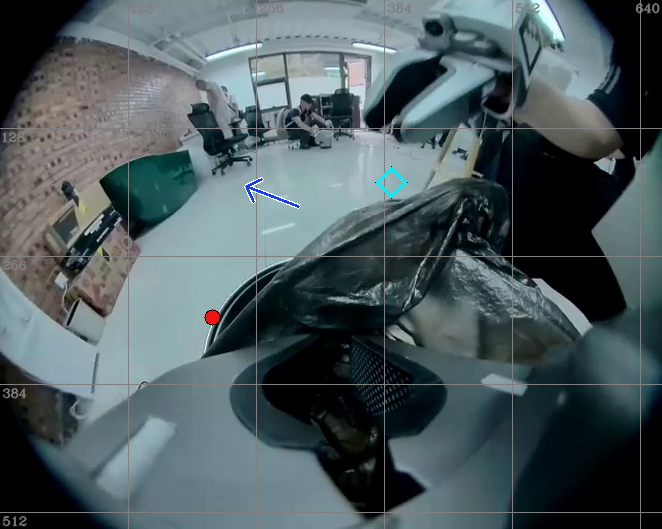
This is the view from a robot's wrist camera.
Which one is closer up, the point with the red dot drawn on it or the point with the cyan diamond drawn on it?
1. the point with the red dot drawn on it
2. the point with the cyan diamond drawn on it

1

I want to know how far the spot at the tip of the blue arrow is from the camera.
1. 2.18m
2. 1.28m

2

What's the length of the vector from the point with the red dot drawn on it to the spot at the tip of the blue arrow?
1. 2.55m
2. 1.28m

2

